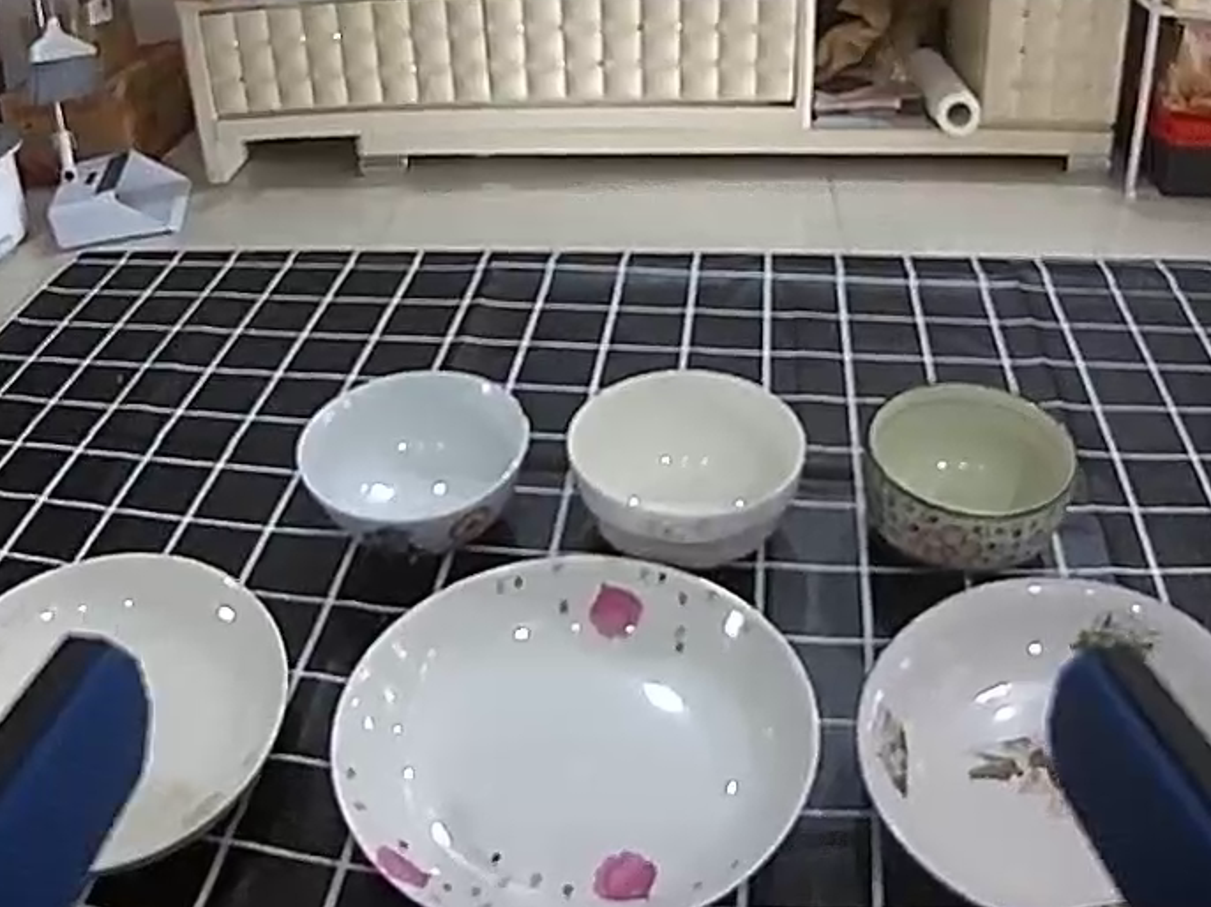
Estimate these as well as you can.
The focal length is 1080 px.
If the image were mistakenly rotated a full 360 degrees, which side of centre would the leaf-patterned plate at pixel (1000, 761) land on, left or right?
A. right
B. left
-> A.
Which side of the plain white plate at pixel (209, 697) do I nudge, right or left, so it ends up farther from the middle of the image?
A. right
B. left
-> A.
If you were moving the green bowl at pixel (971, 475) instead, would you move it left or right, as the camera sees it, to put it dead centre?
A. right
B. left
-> B.
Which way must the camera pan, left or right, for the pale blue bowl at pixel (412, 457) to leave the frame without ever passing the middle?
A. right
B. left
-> A.
